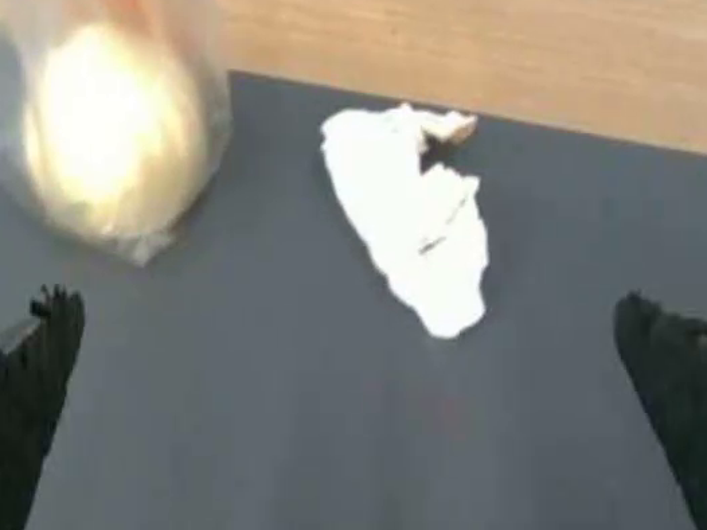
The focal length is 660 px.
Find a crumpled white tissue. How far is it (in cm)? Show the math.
Pixel: (420, 222)
Edges: (352, 229), (481, 216)
Span in pixels = √((481 − 352)² + (229 − 216)²) = 130 px
True span ≈ 5.3 cm
Distance from the camera = focal length × true span / span in pixels = 660 × 5.3 / 130 = 26.9 cm
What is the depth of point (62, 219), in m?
0.254
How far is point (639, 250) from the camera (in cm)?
29.9
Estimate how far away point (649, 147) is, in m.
0.341
